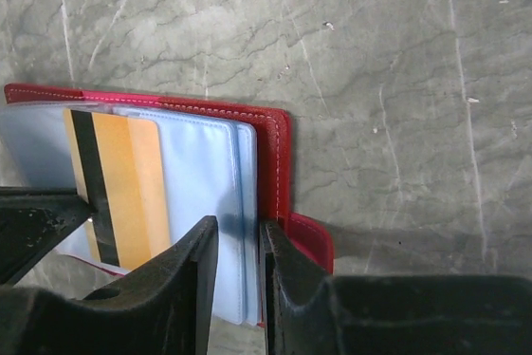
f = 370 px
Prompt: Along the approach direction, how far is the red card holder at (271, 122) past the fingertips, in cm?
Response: 2 cm

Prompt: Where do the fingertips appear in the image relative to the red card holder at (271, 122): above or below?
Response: below

